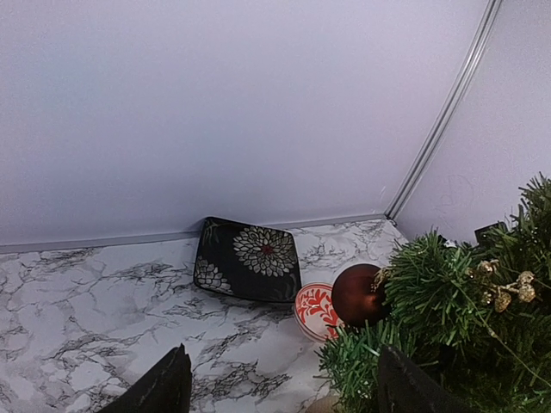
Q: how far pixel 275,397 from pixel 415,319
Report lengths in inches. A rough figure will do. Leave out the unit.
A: 12
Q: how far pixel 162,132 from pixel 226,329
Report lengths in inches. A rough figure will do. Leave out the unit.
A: 13
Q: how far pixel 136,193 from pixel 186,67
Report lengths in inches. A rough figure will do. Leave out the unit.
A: 9
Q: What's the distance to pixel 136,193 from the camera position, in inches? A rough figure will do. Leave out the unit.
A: 19
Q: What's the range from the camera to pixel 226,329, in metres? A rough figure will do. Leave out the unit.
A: 0.43
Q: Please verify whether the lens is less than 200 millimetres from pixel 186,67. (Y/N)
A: N
